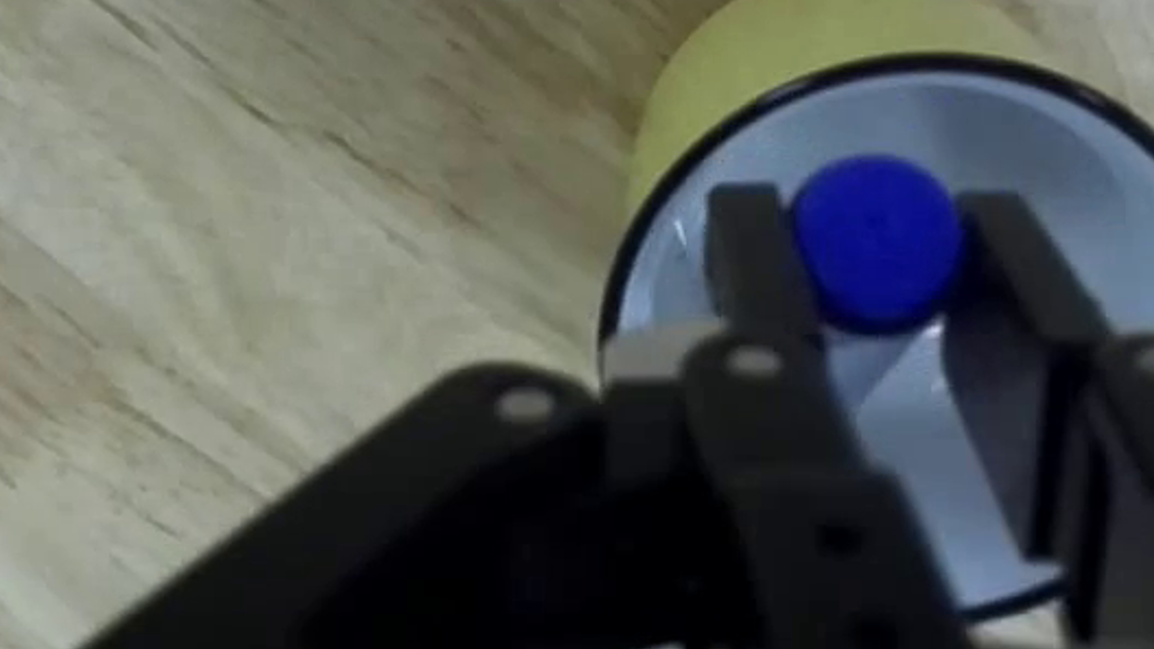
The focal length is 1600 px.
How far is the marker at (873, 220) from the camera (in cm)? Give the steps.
Physical span ~ 1.8 cm
Edge pixels: (850, 159), (915, 326)
Span in the image = sqrt((915 - 850)**2 + (326 - 159)**2) = 179 px
Depth = focal length * physical span / span in the image = 1600 * 1.8 / 179 = 16.1 cm
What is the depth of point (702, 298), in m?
0.240
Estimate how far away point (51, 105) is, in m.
0.322
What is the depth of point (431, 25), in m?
0.314
